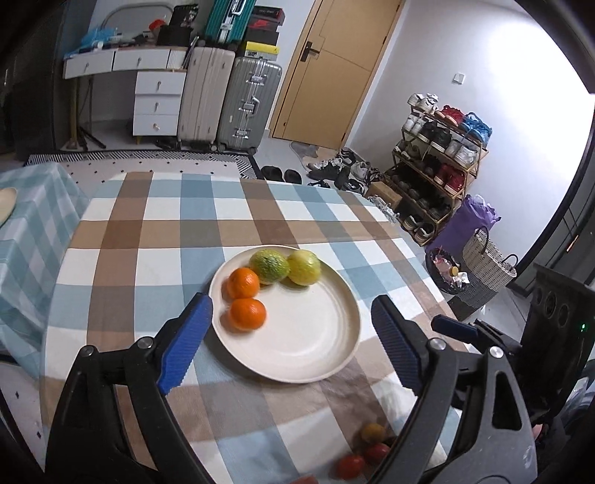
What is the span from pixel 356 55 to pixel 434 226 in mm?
1798

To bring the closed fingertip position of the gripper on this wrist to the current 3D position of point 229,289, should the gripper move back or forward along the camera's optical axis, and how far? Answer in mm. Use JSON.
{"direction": "forward", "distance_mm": 121}

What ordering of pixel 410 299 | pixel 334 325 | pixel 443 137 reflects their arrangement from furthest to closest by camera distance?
pixel 443 137 > pixel 410 299 > pixel 334 325

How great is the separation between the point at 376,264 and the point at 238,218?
0.27m

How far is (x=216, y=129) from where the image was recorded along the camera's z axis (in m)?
1.44

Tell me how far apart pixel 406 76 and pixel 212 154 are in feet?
6.44

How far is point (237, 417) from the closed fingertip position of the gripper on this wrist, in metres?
0.16

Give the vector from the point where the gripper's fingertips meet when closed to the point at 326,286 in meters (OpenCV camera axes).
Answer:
(0.051, 0.043, 0.195)

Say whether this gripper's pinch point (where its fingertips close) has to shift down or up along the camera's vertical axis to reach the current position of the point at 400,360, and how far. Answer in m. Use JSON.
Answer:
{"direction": "down", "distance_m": 0.018}

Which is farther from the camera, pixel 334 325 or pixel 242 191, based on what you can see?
pixel 242 191

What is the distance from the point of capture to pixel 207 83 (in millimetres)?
1175

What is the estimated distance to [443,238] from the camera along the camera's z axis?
1.28 meters

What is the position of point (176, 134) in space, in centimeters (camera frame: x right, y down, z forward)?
(-81.0, -69.0, 135.4)

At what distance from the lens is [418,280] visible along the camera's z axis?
421 mm

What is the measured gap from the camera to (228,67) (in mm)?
1149

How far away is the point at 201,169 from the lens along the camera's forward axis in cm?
129.1

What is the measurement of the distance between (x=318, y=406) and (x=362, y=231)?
0.38 m

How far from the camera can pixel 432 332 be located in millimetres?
321

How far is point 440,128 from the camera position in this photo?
1.22 metres

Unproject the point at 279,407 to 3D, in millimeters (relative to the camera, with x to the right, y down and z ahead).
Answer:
(-12, 180, 185)

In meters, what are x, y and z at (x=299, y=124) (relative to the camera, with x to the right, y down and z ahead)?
(0.074, -1.098, 2.148)

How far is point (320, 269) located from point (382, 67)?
2.60 m

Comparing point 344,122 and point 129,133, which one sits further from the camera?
point 344,122

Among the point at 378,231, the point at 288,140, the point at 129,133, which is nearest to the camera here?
the point at 378,231

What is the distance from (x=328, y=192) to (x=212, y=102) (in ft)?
3.98

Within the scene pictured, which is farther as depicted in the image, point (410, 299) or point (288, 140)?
point (288, 140)

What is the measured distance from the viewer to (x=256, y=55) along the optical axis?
1.24m
